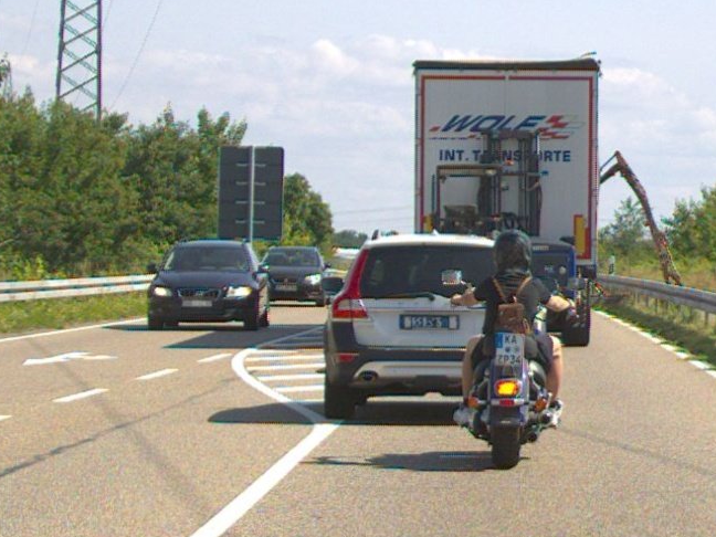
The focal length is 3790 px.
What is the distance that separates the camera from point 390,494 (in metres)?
22.2

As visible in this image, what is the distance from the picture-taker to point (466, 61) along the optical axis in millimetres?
52721

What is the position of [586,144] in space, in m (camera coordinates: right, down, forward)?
(3.17, -1.71, 52.65)

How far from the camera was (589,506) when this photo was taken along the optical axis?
21.3 meters

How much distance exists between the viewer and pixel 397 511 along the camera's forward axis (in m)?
21.0

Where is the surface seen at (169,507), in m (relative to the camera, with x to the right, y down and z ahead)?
(-1.04, 1.31, 21.00)

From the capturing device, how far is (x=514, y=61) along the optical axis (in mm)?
52638

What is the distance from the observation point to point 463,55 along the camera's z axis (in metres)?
52.7

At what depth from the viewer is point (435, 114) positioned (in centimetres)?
5264

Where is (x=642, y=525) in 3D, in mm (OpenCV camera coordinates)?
(1501, 1350, 19976)

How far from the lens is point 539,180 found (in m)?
52.6

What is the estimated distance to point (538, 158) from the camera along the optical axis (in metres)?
52.6

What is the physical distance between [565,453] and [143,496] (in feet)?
17.6
